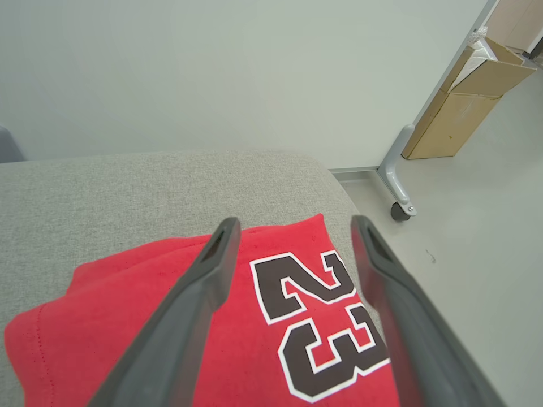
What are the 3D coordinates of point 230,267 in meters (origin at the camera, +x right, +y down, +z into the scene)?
(-0.013, 0.021, 0.093)

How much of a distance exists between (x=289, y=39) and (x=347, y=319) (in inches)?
20.52

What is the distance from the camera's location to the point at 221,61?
20.66 inches

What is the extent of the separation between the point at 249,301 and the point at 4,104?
1.892 ft

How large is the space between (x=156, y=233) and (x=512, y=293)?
3.227 ft

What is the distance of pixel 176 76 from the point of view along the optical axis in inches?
20.55

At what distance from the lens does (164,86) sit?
530 mm

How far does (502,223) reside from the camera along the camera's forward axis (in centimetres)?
96.6

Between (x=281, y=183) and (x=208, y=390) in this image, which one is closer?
(x=208, y=390)

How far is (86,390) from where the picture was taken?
0.147 metres

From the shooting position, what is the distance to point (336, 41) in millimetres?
558

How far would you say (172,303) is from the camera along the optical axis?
0.072m

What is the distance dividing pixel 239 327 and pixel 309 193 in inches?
8.69

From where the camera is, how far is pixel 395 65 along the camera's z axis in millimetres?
637

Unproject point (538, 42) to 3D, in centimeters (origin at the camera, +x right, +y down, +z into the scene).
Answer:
(322.1, -195.0, 305.0)

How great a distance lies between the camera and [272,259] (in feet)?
0.688

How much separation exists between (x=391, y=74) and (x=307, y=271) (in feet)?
2.077

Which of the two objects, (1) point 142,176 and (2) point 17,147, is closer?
(1) point 142,176

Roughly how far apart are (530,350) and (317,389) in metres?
0.854

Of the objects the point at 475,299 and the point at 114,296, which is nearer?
the point at 114,296

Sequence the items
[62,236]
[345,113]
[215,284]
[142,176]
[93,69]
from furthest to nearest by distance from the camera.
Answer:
1. [345,113]
2. [93,69]
3. [142,176]
4. [62,236]
5. [215,284]

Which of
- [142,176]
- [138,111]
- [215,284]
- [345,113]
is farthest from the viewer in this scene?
[345,113]

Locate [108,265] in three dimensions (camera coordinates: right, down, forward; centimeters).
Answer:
(-11.0, 4.2, 19.3)
